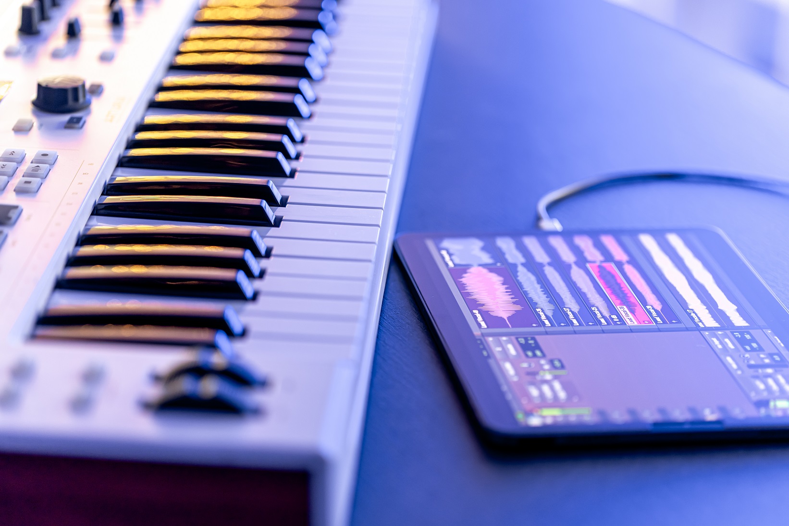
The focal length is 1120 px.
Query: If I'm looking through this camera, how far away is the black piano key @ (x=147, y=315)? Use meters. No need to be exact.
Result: about 0.47 meters
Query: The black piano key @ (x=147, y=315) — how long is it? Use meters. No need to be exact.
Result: about 0.08 meters
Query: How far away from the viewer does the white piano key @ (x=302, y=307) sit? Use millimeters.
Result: about 487 millimeters
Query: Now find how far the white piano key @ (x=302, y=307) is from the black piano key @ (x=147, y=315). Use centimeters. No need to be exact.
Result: about 7 centimeters
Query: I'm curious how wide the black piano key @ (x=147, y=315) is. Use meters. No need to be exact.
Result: about 0.01 meters
